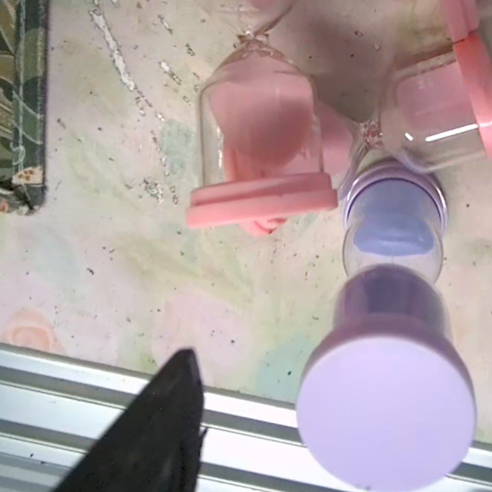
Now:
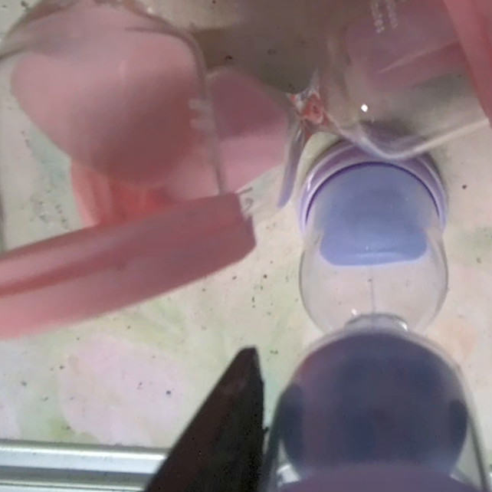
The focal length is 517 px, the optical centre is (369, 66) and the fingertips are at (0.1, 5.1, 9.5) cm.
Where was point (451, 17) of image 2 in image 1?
[465, 84]
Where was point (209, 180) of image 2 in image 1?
[314, 163]
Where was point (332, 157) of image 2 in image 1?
[373, 171]
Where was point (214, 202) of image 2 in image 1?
[319, 175]
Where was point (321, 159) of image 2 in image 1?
[366, 170]
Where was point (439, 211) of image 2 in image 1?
[441, 219]
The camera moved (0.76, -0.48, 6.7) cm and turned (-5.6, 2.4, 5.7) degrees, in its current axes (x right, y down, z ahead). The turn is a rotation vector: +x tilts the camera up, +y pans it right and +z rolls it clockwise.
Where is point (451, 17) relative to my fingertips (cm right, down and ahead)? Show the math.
Match in image 1: (465, 84)
Lens distortion: small
Without the rotation = (465, 84) rotated by (5.6, -2.4, -5.7) degrees = (442, 25)
Disparity in x = 442 - 451 = -9 px, too small to triangulate
Estimated depth ≈ 10.5 cm
Right of the camera = (x - centre x) × depth / focal length = (451 - 369) × 10.5 / 517 = 1.7 cm
Down from the camera = (y - centre y) × depth / focal length = (17 - 66) × 10.5 / 517 = -1.0 cm
From the fingertips = (right, down, depth) - fingertips = (1.7, -1.0, 10.5) - (0.1, 5.1, 9.5) = (1.6, -6.1, 1.0) cm
Would closing now pinch that exact spot? no
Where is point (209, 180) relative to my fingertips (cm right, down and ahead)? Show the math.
Match in image 1: (314, 163)
Lens distortion: small
Without the rotation = (314, 163) rotated by (5.6, -2.4, -5.7) degrees = (300, 118)
Disparity in x = 300 - 209 = 91 px
Pixels from centre = 300 - 369 = -69 px
Depth = (focal length × move right - pixels from centre × move ahead) / disparity = (517 × 0.76 - (-69) × 6.7) / 91 = (392.92 - (-462.3)) / 91 = 855.22 / 91 = 9.4 cm
Right of the camera ≈ -2.9 cm
Down from the camera ≈ 1.9 cm
From the fingertips = (right, down, depth) - fingertips = (-2.9, 1.9, 9.4) - (0.1, 5.1, 9.5) = (-3.0, -3.2, -0.1) cm
Would closing now pinch that exact spot? no
